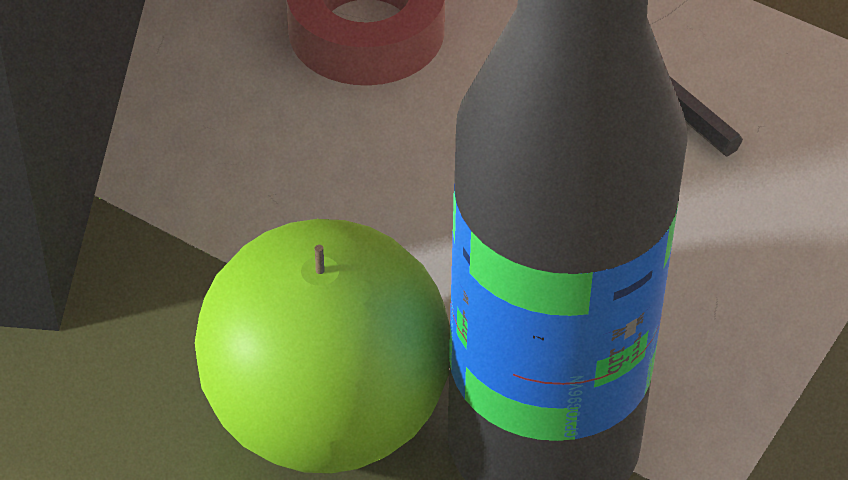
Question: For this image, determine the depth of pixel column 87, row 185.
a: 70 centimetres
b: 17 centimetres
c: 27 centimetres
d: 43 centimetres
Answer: a: 70 centimetres

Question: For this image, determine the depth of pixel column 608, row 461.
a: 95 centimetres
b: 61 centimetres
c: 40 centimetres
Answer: b: 61 centimetres

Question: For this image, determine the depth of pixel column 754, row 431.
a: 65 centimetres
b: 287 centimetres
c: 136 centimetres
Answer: a: 65 centimetres

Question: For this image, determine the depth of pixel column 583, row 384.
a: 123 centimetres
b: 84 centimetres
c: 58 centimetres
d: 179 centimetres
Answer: c: 58 centimetres

